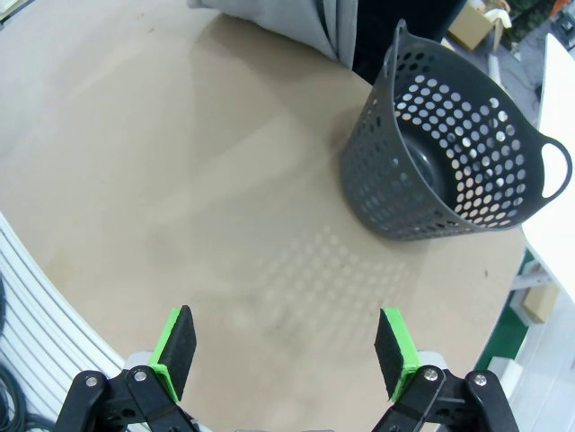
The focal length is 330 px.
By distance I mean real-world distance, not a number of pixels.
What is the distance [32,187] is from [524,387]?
1832 mm

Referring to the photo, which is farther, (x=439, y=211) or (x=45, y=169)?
(x=45, y=169)

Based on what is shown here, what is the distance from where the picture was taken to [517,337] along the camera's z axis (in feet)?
4.239

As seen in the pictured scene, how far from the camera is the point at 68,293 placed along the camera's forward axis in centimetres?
36.6

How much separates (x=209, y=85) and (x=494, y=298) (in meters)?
0.611

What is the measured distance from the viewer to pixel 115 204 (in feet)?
1.341

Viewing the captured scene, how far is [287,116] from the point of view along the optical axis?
1.619 feet

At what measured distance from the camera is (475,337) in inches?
18.52

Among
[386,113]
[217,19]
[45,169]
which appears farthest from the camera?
[217,19]

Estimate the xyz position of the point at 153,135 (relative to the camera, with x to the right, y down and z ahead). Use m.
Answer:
(-0.199, -0.130, 0.443)

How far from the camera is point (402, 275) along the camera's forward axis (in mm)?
469

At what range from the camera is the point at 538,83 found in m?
2.140

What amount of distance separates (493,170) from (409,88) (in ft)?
0.556

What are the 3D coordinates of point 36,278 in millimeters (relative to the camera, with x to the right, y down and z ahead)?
(-355, 77, 358)

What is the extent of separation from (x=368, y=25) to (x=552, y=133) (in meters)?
0.665

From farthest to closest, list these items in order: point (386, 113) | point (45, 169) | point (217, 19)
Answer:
point (217, 19)
point (45, 169)
point (386, 113)

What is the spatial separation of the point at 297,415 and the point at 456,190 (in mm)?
416

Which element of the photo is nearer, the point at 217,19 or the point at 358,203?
the point at 358,203

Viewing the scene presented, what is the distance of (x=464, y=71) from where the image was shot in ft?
1.163

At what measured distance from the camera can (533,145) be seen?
0.332 meters

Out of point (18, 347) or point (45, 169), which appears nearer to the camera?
point (18, 347)

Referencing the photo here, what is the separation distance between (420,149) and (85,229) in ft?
1.742

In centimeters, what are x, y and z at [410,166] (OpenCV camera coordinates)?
(11.5, -5.4, 29.1)
